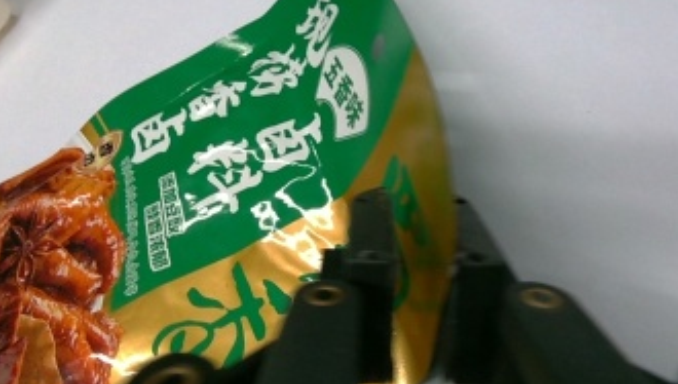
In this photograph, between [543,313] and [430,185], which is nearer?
[543,313]

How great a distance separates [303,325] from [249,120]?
10.8 centimetres

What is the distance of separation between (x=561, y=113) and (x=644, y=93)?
0.79 inches

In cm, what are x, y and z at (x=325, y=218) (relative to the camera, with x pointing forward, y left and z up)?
(11.1, 0.3, -0.7)

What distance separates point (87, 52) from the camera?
0.26 m

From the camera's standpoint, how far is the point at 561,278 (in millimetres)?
98

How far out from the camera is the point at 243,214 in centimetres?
12.9

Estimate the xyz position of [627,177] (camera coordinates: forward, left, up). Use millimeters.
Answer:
(102, -69, 3)

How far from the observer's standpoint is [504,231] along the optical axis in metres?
0.11

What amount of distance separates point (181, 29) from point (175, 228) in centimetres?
12.9

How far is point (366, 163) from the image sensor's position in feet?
0.37

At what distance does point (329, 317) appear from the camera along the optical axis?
0.07 metres

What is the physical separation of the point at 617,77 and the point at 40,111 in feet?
0.89

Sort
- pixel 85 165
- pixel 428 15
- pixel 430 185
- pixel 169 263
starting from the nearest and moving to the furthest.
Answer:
1. pixel 430 185
2. pixel 169 263
3. pixel 428 15
4. pixel 85 165

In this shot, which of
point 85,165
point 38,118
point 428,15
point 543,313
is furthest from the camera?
point 38,118

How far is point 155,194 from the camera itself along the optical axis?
161mm

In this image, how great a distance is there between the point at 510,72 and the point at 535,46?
1.2 centimetres

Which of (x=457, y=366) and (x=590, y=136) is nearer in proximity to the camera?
(x=457, y=366)

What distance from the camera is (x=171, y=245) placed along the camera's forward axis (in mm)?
137

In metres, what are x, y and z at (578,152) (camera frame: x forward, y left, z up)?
(0.110, -0.061, 0.010)

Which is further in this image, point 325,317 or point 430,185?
point 430,185

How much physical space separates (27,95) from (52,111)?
0.133 ft

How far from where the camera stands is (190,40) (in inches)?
8.56
